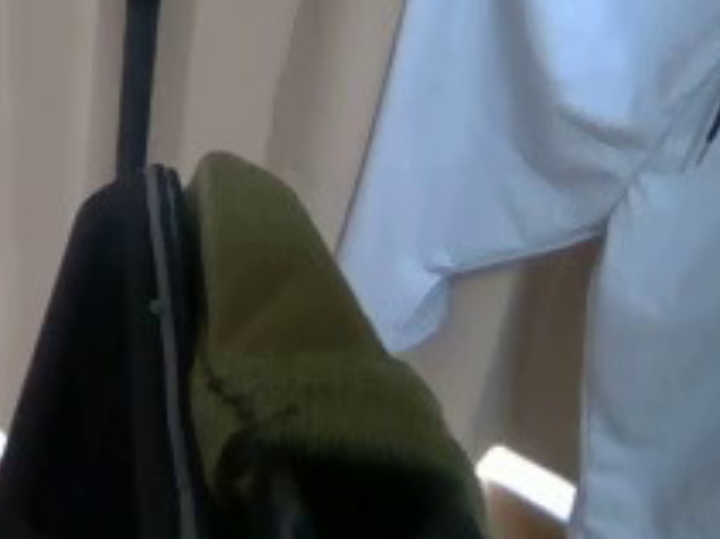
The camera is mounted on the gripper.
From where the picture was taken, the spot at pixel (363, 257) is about 1014 mm away.
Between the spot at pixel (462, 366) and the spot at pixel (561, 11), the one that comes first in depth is the spot at pixel (561, 11).
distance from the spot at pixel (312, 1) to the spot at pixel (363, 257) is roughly 228 mm
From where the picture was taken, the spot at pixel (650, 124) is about 833 mm away.
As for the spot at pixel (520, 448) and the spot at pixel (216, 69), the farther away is the spot at pixel (520, 448).
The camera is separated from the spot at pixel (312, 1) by 936 mm.
